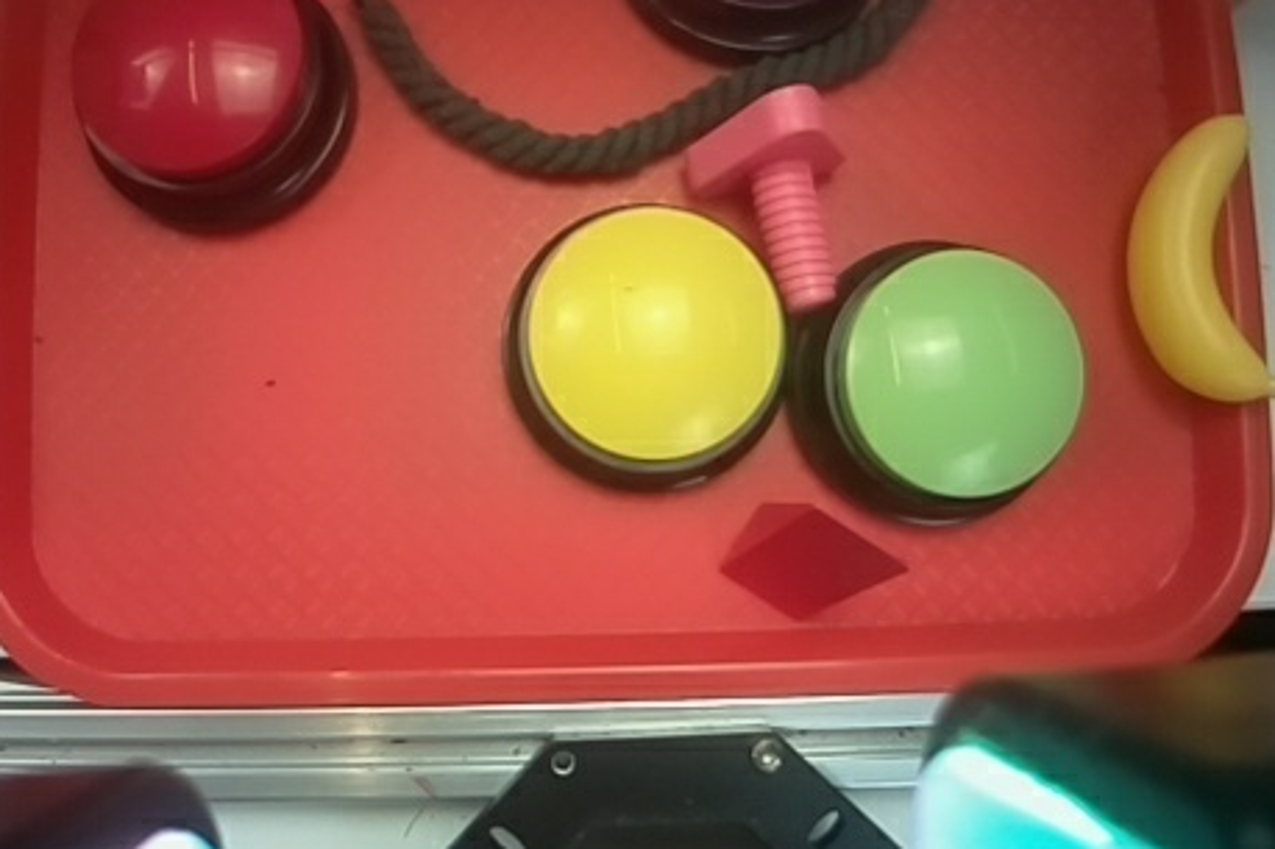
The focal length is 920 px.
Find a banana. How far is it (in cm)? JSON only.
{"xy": [1195, 260], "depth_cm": 26.8}
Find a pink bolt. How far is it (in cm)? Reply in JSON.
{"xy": [783, 190], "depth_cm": 26.3}
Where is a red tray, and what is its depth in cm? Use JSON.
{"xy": [51, 569], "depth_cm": 28.2}
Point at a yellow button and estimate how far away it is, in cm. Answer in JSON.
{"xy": [650, 335], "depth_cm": 25.5}
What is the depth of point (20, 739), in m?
0.280
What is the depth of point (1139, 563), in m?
0.291
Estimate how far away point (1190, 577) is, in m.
0.287
